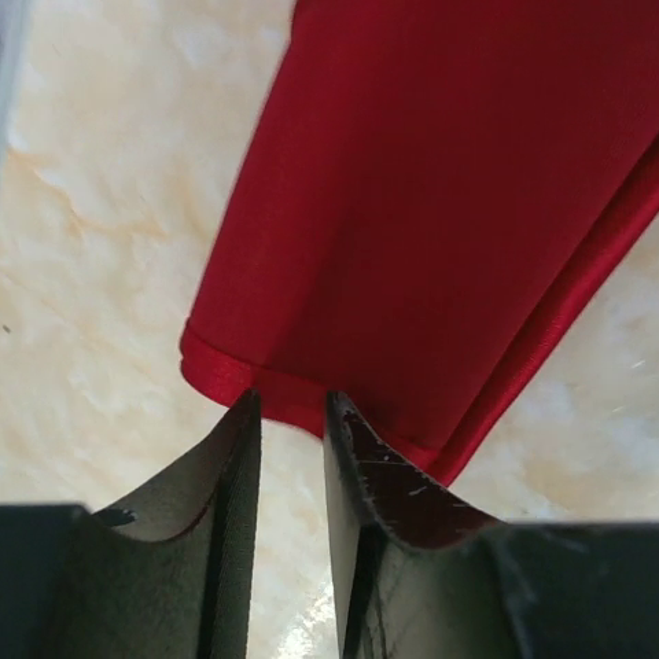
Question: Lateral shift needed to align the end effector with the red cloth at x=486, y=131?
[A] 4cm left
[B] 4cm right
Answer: [B] 4cm right

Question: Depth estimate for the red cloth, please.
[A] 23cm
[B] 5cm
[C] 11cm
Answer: [C] 11cm

